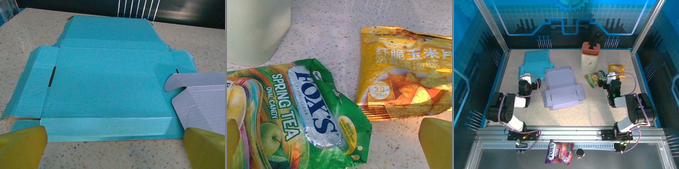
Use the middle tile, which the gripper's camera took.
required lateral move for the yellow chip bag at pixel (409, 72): right
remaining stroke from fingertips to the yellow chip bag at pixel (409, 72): 10.6cm
